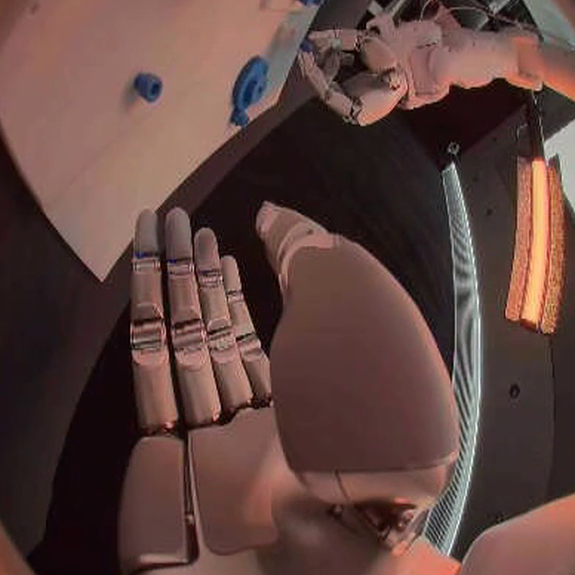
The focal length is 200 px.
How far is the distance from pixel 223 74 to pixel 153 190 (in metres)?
0.121

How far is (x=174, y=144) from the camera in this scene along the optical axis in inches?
6.35

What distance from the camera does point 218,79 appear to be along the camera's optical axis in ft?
0.506

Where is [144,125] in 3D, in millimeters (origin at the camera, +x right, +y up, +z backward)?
(-110, 100, -110)

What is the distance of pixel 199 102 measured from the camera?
0.155 meters

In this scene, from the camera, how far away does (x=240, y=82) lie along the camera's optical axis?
184mm

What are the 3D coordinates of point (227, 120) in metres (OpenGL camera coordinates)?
(-0.082, 0.182, -0.229)

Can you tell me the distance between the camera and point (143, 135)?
116 mm

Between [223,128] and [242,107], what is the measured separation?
37 millimetres

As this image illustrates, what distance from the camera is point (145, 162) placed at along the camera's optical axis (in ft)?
0.450

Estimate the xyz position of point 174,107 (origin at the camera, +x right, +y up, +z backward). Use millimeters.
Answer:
(-98, 124, -129)

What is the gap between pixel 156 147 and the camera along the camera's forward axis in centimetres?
13.9

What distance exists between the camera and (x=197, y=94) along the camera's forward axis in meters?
0.144

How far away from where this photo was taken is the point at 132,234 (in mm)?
177

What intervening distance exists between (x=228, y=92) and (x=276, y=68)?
12.1cm
